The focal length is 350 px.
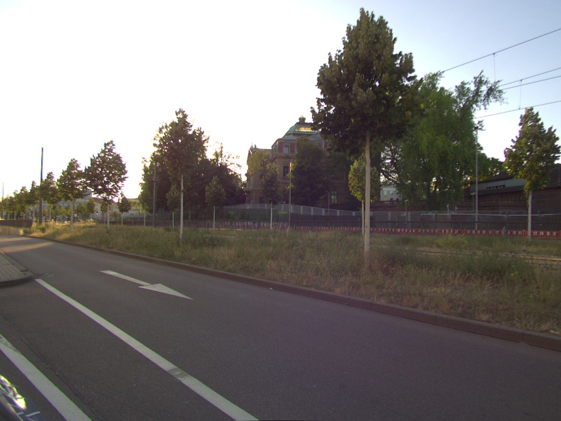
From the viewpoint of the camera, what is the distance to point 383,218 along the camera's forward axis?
60.0m

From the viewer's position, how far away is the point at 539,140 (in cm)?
1687

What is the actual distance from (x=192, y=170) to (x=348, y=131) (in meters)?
9.41

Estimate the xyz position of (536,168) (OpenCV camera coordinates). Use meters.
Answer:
(12.37, -1.96, 16.86)

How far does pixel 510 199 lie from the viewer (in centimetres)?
5284

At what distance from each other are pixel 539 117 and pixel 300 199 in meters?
44.6

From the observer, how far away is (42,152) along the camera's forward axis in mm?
42472

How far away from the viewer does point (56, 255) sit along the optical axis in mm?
14187

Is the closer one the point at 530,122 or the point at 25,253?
the point at 25,253

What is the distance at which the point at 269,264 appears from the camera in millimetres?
9324

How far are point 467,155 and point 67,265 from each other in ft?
148

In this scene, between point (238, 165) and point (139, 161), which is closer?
point (238, 165)

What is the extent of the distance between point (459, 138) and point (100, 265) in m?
48.1

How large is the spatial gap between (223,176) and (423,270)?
6017 centimetres

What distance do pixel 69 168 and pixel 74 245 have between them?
47.1 ft

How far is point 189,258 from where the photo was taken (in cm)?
1135

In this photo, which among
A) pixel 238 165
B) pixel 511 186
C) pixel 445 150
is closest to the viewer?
pixel 445 150

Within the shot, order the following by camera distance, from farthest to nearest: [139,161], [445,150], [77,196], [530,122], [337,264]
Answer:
1. [139,161]
2. [445,150]
3. [77,196]
4. [530,122]
5. [337,264]

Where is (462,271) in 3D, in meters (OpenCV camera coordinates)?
(3.80, 1.23, 7.29)

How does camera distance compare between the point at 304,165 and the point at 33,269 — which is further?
the point at 304,165

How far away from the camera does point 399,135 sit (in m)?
8.06

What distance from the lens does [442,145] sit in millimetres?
43911

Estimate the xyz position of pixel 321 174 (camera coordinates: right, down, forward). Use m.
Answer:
(7.15, -6.12, 61.23)
